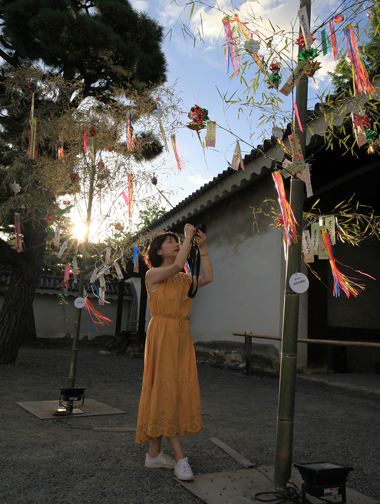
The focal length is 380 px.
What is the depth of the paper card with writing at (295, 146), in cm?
197.9
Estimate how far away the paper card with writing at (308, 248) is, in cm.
207.8
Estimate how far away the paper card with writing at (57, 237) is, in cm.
465.6
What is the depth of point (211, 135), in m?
2.56
